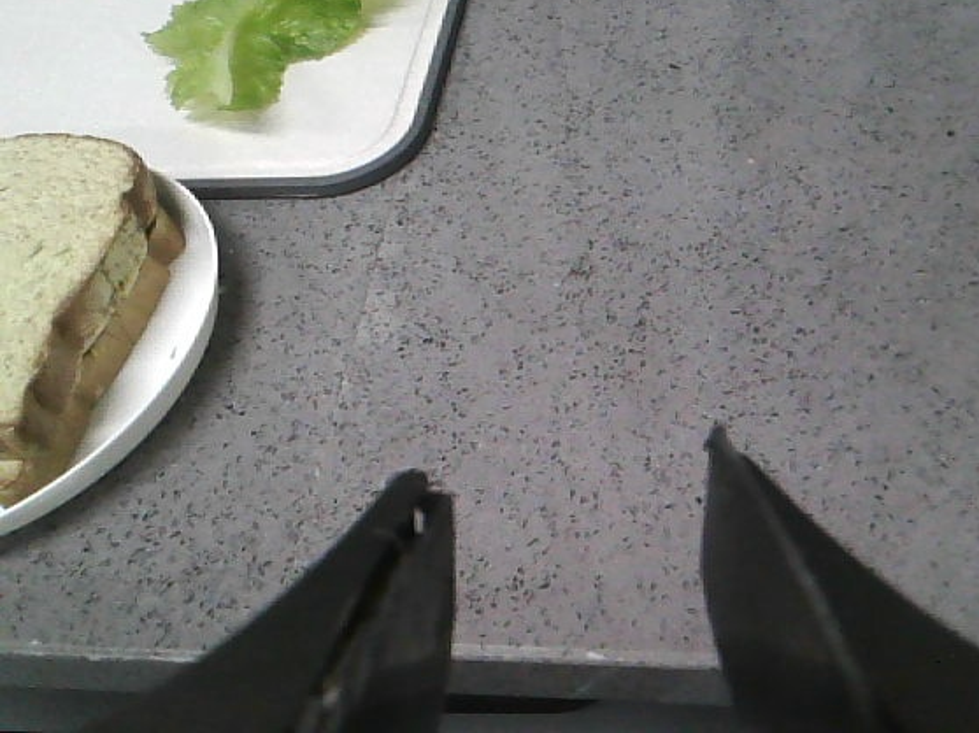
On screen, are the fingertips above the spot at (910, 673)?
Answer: Yes.
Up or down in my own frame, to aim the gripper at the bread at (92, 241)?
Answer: In gripper coordinates, pointing straight at the bread at (92, 241) requires the gripper to move down.
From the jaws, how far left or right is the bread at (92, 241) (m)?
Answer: Looks like 0.176 m left.
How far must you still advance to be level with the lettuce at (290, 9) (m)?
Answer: 0.369 m from the fingertips.
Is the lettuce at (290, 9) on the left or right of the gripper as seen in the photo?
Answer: Left!
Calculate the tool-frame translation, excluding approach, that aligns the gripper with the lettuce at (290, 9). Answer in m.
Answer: The gripper should go 0.142 m left and 0.050 m up.
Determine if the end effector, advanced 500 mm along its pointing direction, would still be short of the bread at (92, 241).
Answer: No.
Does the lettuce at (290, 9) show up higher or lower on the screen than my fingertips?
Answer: The lettuce at (290, 9) is higher in the photo.
